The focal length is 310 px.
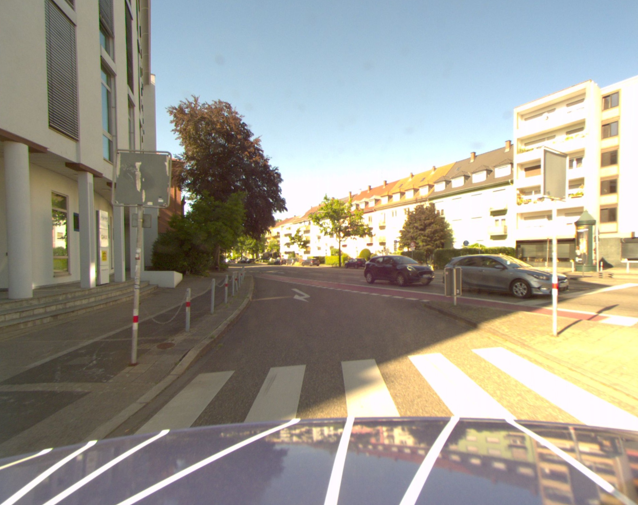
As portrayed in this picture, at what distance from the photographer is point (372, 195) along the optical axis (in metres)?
64.7

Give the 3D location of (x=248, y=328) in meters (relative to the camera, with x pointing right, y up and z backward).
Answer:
(-1.71, -1.91, -7.93)

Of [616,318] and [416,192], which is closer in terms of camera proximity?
[616,318]

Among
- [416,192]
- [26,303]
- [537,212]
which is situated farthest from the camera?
[416,192]

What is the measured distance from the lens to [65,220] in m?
11.5

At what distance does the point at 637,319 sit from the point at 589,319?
3.21 ft

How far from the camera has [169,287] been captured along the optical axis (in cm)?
1512

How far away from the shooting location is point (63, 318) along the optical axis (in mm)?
7801

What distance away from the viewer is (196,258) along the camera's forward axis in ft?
80.0

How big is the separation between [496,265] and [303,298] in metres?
7.62

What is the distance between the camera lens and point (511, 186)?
34.1 meters

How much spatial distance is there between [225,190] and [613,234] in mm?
37526

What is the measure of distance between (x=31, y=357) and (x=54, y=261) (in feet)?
22.0

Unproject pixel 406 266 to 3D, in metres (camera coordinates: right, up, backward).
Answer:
(4.31, -0.67, -14.52)

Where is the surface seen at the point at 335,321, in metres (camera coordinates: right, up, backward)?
(0.47, -1.80, -7.98)

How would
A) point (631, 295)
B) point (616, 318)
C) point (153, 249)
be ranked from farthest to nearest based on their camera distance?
1. point (153, 249)
2. point (631, 295)
3. point (616, 318)

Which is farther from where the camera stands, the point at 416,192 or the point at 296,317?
the point at 416,192

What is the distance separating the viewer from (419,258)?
37.9 metres

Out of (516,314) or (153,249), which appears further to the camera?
(153,249)

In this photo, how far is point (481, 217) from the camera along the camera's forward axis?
37.9 m

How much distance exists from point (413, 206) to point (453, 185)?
6251 mm

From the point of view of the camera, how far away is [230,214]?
2326cm

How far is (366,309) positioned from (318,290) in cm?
633
